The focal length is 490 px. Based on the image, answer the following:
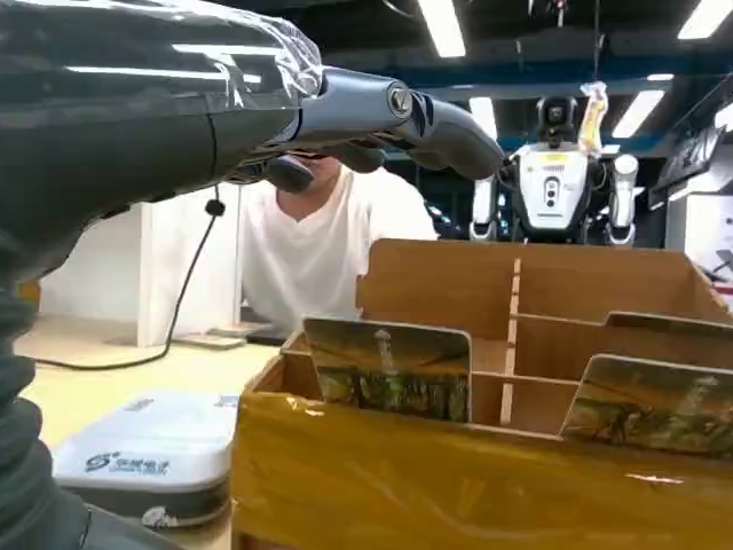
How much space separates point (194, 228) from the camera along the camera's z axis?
678 mm

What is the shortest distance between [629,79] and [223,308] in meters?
3.675

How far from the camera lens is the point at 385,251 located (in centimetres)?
32.5

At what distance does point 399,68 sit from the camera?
3868 millimetres

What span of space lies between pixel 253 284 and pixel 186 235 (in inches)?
14.55

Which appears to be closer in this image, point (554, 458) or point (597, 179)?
point (554, 458)

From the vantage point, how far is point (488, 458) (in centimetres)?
16.4

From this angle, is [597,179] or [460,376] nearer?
[460,376]

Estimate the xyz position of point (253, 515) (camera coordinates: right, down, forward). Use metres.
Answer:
(-0.044, 0.094, 0.192)

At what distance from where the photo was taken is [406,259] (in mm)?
323

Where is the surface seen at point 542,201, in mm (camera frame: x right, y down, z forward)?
(697, -293, 1939)

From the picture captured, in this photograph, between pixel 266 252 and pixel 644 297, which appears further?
pixel 266 252

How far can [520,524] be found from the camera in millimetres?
161

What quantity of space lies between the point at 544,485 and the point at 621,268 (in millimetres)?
176

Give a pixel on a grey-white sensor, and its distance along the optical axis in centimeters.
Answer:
[147,452], 23.1 centimeters

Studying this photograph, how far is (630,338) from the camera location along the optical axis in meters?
0.216

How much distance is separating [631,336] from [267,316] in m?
0.869

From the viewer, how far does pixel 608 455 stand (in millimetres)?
153
